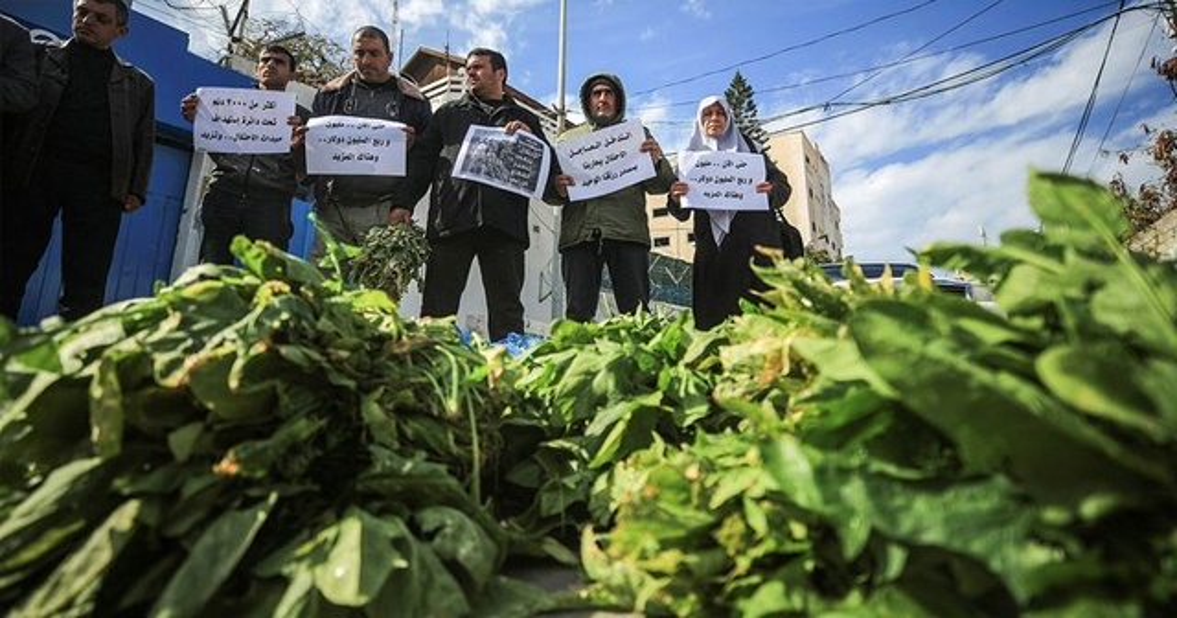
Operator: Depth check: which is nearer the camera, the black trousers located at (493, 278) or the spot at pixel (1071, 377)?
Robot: Should be the spot at pixel (1071, 377).
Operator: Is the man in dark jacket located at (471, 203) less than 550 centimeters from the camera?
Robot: Yes
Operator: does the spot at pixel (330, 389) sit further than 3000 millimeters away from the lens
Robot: No
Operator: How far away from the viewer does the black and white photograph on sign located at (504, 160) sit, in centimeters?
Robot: The depth is 361.1 centimeters.
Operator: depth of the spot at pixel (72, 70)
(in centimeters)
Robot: 318.1 centimeters from the camera.
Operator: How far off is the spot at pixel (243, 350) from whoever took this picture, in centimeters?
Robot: 134.6 centimeters from the camera.
